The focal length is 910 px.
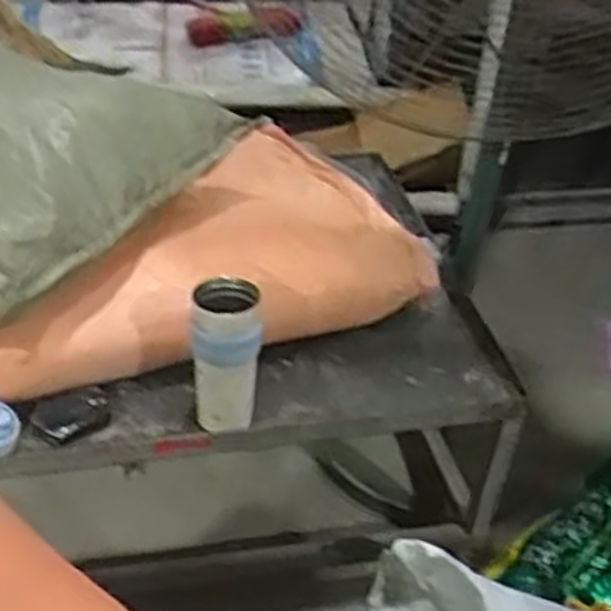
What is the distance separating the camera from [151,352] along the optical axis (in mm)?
1208

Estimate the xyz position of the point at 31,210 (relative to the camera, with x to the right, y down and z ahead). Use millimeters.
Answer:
(-324, -113, 1055)

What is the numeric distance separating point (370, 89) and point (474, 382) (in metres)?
1.210

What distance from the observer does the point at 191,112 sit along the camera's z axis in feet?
4.152

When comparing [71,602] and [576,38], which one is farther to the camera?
[576,38]

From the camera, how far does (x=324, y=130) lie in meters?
2.343

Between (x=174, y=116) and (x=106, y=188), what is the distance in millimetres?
178

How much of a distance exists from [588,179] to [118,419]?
1.702 metres

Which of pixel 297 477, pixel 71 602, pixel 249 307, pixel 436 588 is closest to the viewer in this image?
pixel 71 602

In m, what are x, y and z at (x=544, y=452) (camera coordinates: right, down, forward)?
(0.432, 0.270, 1.688)

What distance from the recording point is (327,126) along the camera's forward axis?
2354 mm

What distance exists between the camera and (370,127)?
2267 mm

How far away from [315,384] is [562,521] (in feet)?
1.551

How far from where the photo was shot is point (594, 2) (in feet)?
6.108

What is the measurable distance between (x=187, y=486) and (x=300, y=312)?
48.8 centimetres

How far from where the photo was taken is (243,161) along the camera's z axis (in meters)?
1.561

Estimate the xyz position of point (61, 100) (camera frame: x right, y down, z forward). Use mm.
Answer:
(-314, -264, 1162)

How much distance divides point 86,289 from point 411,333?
48.3 centimetres

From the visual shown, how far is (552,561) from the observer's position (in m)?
1.379

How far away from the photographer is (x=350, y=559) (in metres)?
1.347

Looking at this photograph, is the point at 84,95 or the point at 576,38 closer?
the point at 84,95

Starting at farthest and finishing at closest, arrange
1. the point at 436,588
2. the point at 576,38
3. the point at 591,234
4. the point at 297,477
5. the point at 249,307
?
the point at 591,234 > the point at 576,38 > the point at 297,477 > the point at 436,588 > the point at 249,307

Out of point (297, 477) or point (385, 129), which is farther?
point (385, 129)
